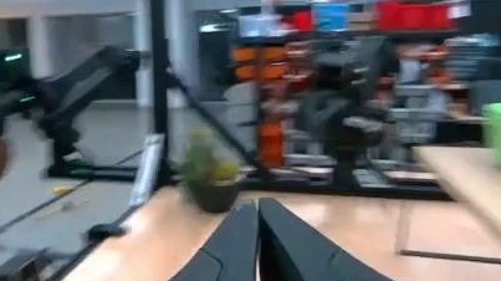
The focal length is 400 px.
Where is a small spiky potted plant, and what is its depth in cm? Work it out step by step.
Pixel: (209, 173)
Endpoints: (189, 193), (223, 160)
Apparent size = √((223 − 189)² + (193 − 160)²) = 47 px
Actual size ≈ 7.6 cm
Depth = focal length × actual size ÷ apparent size = 400 × 7.6 ÷ 47 = 64.7 cm
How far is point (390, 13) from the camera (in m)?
2.48
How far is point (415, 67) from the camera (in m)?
2.37
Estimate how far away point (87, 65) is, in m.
0.83
